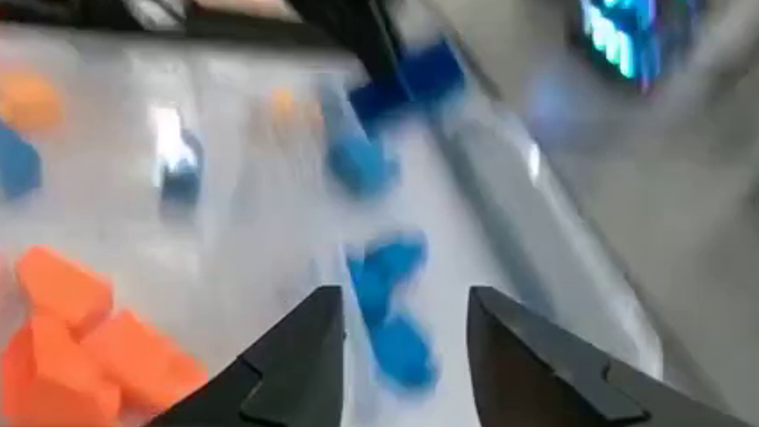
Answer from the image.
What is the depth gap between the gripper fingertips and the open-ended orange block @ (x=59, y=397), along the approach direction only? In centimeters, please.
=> Roughly 18.1 centimeters
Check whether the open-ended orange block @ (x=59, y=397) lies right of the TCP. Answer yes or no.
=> No
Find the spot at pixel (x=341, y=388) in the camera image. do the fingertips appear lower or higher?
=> Higher
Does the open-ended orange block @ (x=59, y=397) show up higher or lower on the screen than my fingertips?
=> Lower
